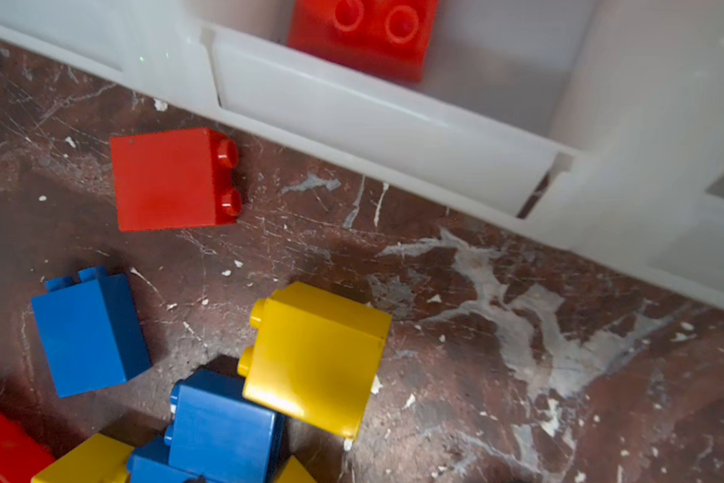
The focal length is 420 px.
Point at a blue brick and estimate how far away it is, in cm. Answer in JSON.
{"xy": [87, 318], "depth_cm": 15.8}
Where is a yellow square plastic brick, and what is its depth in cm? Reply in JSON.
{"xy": [312, 362], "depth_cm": 12.8}
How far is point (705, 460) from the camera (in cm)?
14.2
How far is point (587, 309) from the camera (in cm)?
14.3
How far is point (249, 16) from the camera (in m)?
0.13
